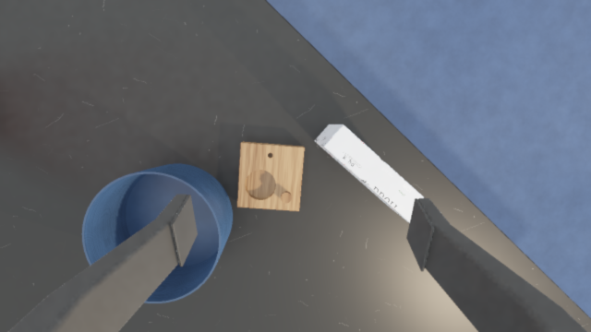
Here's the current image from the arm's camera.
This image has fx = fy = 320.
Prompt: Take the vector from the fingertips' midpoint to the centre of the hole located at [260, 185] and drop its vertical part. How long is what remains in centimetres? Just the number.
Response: 5.5

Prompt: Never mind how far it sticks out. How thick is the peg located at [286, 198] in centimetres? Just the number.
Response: 1.4

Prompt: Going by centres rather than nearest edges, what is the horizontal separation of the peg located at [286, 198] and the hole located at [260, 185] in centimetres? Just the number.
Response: 3.6

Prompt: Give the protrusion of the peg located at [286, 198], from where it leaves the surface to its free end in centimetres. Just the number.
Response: 1.0

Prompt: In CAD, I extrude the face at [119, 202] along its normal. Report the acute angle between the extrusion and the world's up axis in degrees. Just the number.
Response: 88

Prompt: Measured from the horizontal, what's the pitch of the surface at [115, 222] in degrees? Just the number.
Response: 88

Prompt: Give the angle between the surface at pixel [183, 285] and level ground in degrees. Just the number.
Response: 89

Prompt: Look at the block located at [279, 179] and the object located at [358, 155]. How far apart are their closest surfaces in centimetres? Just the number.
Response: 1.6

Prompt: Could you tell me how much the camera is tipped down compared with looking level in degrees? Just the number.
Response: 82

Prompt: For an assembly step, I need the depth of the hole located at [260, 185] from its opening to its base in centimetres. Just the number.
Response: 1.2

